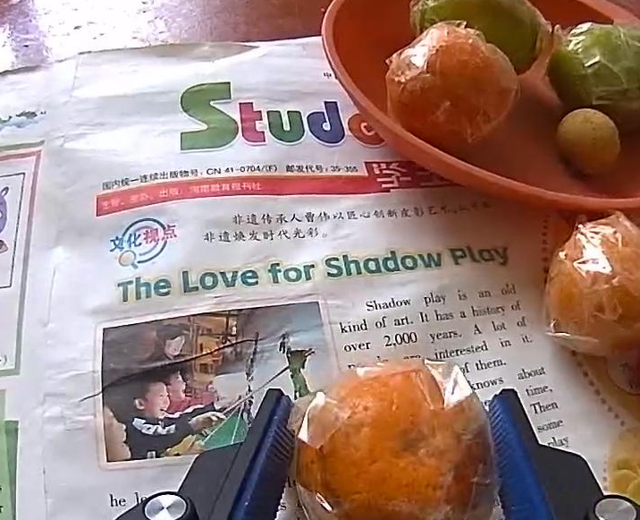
Input: Could you figure out which of point x=393, y=3 and point x=288, y=489 is farther away?
Output: Point x=393, y=3
Input: Could you figure out which of point x=526, y=228 and point x=305, y=367 is farther away?
Output: Point x=526, y=228
Input: What distance is point x=164, y=128 from the camera at in centimetres? Round it. Say it as you would aloud.
Output: Seventeen centimetres
